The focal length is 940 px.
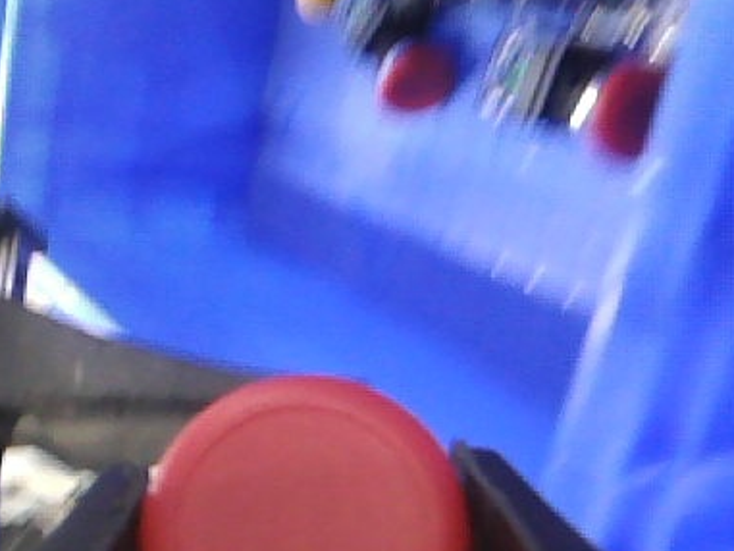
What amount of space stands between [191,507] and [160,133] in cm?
44.0

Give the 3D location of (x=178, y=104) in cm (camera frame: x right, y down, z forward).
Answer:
(-10.4, -9.4, 51.5)

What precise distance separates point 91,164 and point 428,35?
19.4cm

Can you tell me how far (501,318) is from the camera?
39.5 centimetres

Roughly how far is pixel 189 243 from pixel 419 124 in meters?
0.154

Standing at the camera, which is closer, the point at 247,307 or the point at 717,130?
the point at 717,130

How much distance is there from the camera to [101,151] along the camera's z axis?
0.495m

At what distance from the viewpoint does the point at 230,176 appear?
1.774 feet

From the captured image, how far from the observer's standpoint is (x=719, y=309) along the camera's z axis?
18.6cm

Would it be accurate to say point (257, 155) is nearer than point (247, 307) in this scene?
No

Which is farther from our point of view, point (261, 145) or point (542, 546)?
point (261, 145)

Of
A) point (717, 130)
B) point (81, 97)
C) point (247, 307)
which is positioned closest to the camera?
point (717, 130)

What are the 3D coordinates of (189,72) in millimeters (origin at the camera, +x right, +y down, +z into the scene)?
(-98, -112, 515)

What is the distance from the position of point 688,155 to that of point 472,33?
24.6cm

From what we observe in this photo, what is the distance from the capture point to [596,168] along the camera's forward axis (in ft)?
1.180

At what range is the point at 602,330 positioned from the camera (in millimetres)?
185

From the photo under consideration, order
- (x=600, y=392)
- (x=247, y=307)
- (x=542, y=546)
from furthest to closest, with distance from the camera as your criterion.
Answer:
(x=247, y=307) → (x=600, y=392) → (x=542, y=546)

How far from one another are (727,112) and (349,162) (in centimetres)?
32.2

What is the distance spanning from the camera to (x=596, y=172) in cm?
36.0

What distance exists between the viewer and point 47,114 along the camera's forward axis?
0.476 meters

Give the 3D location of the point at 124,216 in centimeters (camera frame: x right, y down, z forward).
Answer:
(-13.2, -3.2, 50.5)

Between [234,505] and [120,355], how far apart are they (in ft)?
0.280

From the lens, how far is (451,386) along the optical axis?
0.399 meters
